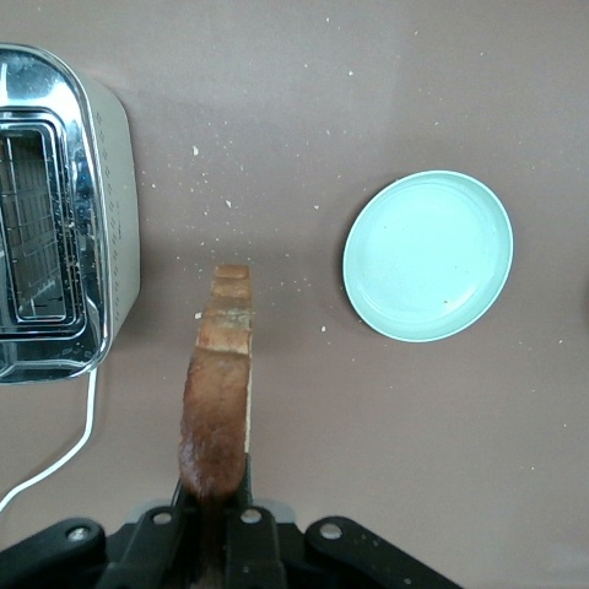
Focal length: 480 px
**Question:** Judging by the image, how wide do you think the pale green plate seen at <427, 257> is? Give it in centimetres. Answer in a sentence.
**Answer:** In reality, the pale green plate seen at <427, 257> is 20.0 centimeters wide.

**Question:** Any idea how far the pale green plate seen at <427, 257> is from the toaster seen at <109, 184>? Give it in centimetres. Answer in a sentence.
**Answer:** Taking depth into account, the pale green plate seen at <427, 257> and the toaster seen at <109, 184> are 37.0 centimeters apart.

